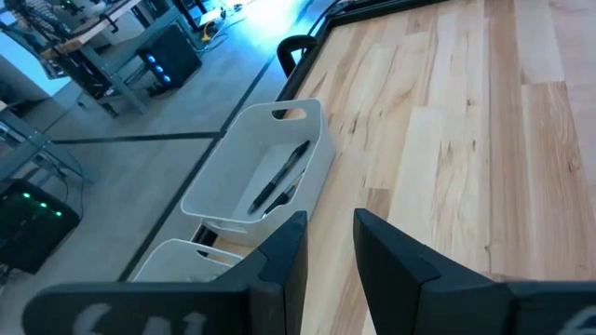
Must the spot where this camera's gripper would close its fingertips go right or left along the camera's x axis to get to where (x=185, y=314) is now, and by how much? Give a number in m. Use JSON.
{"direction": "left", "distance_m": 0.024}

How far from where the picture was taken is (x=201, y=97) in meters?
2.929

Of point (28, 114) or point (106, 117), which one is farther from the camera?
point (28, 114)

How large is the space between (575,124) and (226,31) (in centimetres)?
426.4

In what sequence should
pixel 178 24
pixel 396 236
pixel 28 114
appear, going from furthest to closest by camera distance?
pixel 28 114, pixel 178 24, pixel 396 236

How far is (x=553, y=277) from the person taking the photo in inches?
9.62

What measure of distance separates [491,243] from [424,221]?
0.063 metres

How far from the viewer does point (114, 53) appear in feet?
10.074

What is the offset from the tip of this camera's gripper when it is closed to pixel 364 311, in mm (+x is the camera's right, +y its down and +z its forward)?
(50, 114, 175)

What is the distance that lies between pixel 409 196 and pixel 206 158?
78.55 inches

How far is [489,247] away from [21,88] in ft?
20.886

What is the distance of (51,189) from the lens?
9.231 ft

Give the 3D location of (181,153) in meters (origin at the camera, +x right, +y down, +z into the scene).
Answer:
(-0.941, -0.139, 2.363)

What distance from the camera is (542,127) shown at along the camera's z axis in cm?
33.7

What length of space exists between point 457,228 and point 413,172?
8.8 centimetres

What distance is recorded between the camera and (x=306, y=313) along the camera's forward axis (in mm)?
305

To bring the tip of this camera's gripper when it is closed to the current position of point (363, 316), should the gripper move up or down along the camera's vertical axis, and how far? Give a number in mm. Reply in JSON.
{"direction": "down", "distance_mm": 118}

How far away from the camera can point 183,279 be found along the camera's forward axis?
0.355 m

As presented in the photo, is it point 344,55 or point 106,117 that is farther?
point 106,117

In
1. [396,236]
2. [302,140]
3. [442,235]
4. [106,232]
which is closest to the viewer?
[396,236]

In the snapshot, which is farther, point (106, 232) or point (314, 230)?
point (106, 232)

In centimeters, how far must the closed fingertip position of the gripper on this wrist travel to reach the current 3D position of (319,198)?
28.8

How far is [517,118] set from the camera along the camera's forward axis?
35.7cm

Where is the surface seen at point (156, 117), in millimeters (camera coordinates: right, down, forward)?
(-1445, -532, 3009)

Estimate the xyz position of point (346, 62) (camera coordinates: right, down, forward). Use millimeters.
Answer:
(90, -213, 594)

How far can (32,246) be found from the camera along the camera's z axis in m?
2.038

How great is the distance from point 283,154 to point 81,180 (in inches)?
117.64
